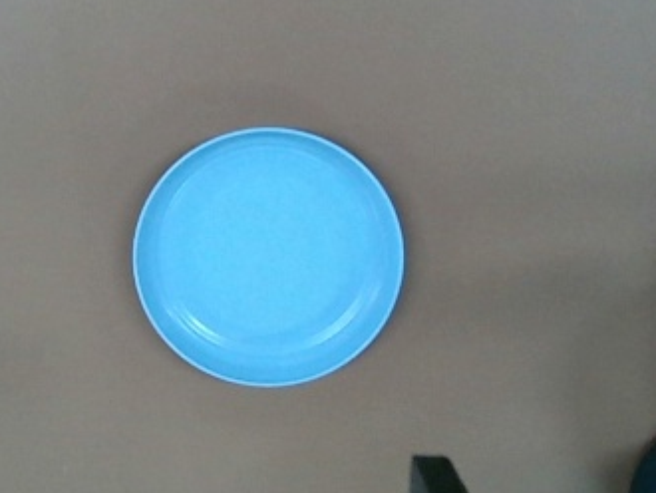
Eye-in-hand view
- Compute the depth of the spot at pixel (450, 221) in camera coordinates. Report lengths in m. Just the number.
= 0.590
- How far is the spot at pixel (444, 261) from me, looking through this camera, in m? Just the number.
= 0.598
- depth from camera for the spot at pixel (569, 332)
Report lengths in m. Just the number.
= 0.622
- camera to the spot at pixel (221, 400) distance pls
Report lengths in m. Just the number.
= 0.614
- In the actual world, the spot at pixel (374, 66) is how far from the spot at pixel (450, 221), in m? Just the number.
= 0.129
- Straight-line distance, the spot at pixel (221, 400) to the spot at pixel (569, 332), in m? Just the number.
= 0.276
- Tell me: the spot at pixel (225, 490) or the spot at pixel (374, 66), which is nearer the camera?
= spot at pixel (374, 66)
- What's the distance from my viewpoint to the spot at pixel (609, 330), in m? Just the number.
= 0.625
